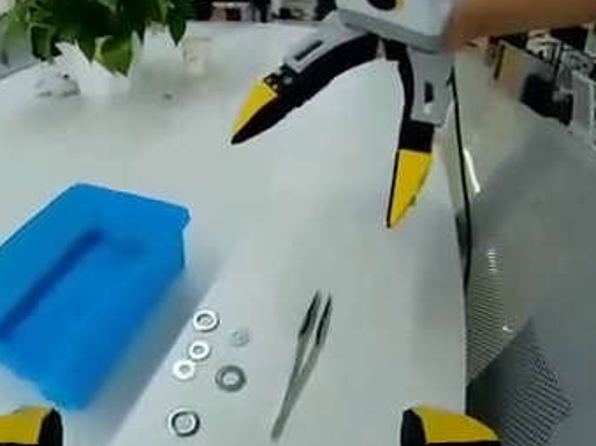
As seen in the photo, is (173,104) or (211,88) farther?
(211,88)

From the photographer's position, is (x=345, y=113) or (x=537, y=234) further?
(x=345, y=113)

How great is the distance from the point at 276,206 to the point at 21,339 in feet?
0.881

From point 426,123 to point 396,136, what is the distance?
36.7 centimetres

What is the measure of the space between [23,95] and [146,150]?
51.9 centimetres

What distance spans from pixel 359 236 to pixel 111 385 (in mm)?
253

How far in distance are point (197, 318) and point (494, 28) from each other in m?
0.337

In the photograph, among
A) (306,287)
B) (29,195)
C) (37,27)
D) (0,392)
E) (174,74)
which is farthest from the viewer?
(174,74)

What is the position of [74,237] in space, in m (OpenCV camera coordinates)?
(-0.200, 0.012, 0.290)

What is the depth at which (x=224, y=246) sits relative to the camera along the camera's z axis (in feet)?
1.053

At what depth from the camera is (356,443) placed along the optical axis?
0.194m

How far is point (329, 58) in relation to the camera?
254mm

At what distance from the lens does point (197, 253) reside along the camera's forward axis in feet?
1.019

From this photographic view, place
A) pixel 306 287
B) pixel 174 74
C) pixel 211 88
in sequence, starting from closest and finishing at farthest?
pixel 306 287 < pixel 211 88 < pixel 174 74

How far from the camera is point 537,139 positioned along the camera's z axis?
32.3cm

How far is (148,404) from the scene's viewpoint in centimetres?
19.4

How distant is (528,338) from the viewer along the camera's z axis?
0.875 feet

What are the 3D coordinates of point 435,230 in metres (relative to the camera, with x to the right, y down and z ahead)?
(0.148, 0.007, 0.380)

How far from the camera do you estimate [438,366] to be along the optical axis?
24.6cm

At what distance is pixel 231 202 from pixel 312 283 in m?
0.131

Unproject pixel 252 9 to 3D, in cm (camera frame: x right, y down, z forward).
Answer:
(-19.4, -114.7, 174.4)

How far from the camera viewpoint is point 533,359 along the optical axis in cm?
25.0

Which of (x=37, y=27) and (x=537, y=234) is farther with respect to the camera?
(x=37, y=27)
